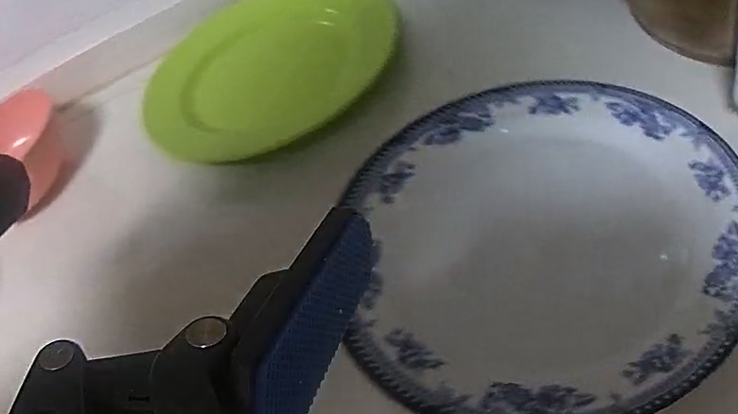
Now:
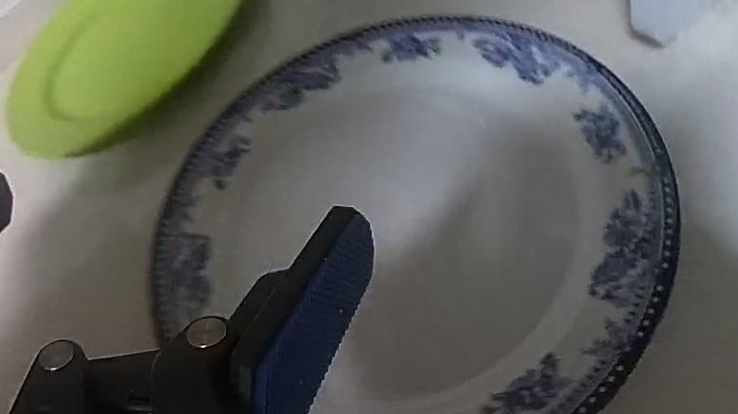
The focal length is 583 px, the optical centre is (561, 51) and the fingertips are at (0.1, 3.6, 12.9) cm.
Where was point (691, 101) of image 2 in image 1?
out of view
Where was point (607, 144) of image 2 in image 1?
[715, 187]
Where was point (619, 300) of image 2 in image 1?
[725, 297]
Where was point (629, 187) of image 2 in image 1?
[732, 219]
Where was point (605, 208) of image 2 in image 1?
[713, 233]
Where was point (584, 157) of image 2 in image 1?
[696, 195]
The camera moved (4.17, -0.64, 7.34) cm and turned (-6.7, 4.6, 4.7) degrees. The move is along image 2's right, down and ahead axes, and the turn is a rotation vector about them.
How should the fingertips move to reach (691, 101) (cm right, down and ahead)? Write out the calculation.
Match in image 1: out of view, so can't triangulate
Depth ≈ 25.1 cm
Right of the camera = (x - centre x) · depth / focal length = (691 - 561) · 25.1 / 583 = 5.6 cm
Down from the camera = (y - centre y) · depth / focal length = (101 - 51) · 25.1 / 583 = 2.2 cm
Offset = (right, down, depth) - fingertips = (5.6, 2.2, 25.1) - (0.1, 3.6, 12.9) = (5.5, -1.4, 12.2) cm
Between the fingers? no
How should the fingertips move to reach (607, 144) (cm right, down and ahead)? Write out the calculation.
Match in image 1: (715, 187)
Lens distortion: too large to triangulate
Depth ≈ 22.7 cm
Right of the camera = (x - centre x) · depth / focal length = (607 - 561) · 22.7 / 583 = 1.8 cm
Down from the camera = (y - centre y) · depth / focal length = (144 - 51) · 22.7 / 583 = 3.6 cm
Offset = (right, down, depth) - fingertips = (1.8, 3.6, 22.7) - (0.1, 3.6, 12.9) = (1.7, 0.0, 9.8) cm
Between the fingers? no
